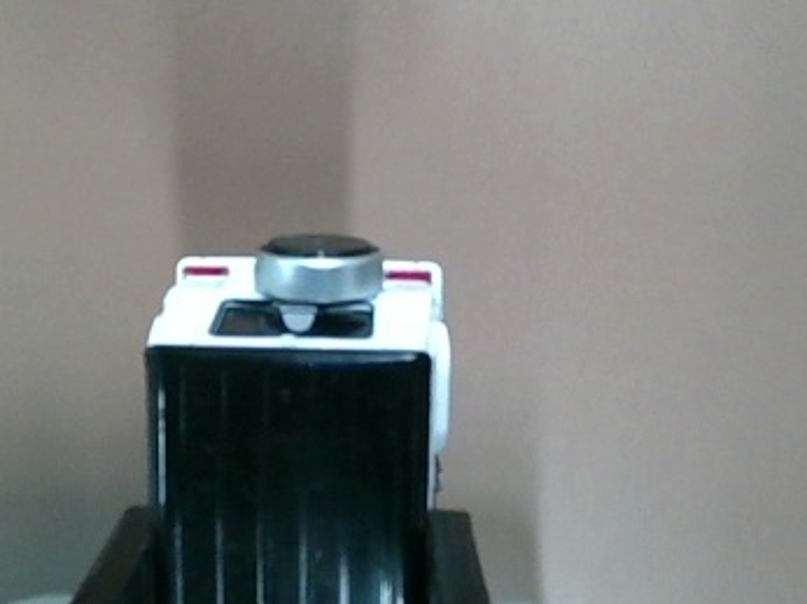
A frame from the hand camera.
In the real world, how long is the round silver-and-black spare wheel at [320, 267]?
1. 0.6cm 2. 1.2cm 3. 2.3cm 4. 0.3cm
3
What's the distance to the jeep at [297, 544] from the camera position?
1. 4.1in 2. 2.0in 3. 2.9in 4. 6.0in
4
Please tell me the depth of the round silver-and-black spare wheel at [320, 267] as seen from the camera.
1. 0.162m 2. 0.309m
1
